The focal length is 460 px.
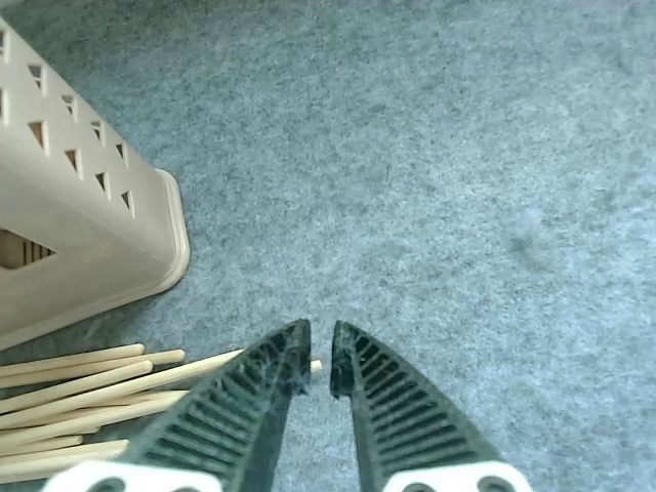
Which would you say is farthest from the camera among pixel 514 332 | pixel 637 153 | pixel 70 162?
pixel 637 153

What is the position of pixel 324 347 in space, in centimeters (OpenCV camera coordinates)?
(-0.7, 4.5, 20.3)

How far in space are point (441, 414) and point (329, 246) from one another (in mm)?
138

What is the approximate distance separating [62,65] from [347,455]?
0.306 metres

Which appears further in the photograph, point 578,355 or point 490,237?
point 490,237

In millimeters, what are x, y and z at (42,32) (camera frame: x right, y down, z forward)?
(-212, -153, 328)

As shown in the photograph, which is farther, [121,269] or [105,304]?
[105,304]

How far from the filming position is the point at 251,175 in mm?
246

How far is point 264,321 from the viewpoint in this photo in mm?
213

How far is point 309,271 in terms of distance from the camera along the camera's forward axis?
21.8 cm

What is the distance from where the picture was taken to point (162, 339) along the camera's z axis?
0.220 meters

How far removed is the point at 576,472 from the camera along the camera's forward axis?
0.164m

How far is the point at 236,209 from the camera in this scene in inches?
9.44

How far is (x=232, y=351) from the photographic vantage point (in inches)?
8.30

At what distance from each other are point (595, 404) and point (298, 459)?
0.379 ft

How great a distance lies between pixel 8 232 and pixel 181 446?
0.447 feet

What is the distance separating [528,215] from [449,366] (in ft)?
0.251

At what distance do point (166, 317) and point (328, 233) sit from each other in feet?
0.290

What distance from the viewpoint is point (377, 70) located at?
257mm

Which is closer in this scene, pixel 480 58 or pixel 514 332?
pixel 514 332

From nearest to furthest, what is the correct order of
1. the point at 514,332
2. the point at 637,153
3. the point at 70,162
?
the point at 70,162 → the point at 514,332 → the point at 637,153

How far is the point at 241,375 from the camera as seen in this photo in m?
0.102

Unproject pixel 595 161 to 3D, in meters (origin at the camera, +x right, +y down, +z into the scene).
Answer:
(0.116, -0.039, 0.211)
